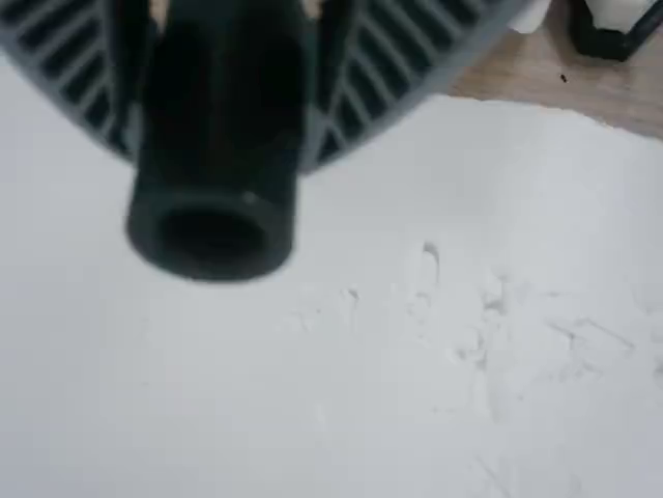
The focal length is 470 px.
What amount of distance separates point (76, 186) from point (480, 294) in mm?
202

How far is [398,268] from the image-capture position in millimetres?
234

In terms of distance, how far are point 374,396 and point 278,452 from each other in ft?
0.194

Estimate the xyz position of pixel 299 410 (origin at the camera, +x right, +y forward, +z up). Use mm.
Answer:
(-13, 246, -88)

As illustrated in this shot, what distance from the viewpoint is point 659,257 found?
9.44 inches

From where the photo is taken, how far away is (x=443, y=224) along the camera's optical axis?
0.758 feet

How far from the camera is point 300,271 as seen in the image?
0.232 m

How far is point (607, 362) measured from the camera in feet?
0.819

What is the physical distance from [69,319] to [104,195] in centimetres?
6.4

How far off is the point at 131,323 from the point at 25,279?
5.3 centimetres

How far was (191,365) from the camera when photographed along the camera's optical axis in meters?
0.238

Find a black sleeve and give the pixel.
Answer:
(212, 167)

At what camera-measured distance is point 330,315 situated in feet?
0.778

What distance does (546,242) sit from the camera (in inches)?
9.26

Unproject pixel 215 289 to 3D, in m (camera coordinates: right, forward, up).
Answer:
(-0.054, 0.232, -0.024)
